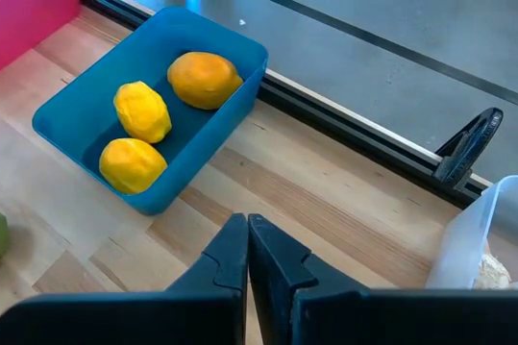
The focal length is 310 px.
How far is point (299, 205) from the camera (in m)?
0.283
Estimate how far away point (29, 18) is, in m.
0.360
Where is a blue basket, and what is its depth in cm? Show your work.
Pixel: (76, 121)
Endpoints: (90, 173), (217, 24)
Size in pixels = √((217 - 90)² + (173 - 24)²) = 196 px
True size ≈ 19.0 cm
Distance from the camera = focal length · true size / size in pixels = 310 · 19.0 / 196 = 30.1 cm
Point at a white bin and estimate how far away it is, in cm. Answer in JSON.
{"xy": [499, 226], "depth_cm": 26.1}
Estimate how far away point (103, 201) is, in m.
0.289
